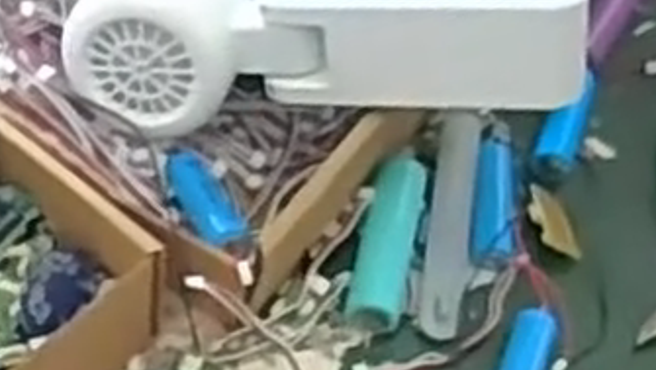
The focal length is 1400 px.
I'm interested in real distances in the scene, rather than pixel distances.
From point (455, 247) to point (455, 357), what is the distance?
0.141 feet

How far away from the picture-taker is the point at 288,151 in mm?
506

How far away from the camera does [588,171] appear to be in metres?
0.545

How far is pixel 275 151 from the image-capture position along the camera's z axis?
50.6cm

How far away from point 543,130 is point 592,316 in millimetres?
79

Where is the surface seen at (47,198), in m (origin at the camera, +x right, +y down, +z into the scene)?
(-0.091, 0.004, 0.449)

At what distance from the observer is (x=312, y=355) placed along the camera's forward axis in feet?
1.558

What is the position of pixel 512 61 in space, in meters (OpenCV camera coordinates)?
(0.059, -0.039, 0.463)

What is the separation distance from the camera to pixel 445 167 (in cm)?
52.2

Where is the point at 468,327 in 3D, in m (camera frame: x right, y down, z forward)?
(0.049, 0.050, 0.492)

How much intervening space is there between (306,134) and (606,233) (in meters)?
0.115

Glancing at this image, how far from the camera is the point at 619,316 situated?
1.636ft

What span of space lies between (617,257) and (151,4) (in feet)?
0.631

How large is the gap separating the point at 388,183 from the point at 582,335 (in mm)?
86

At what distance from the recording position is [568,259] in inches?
20.44

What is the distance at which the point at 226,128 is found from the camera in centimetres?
50.8

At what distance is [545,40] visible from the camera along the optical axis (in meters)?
0.460
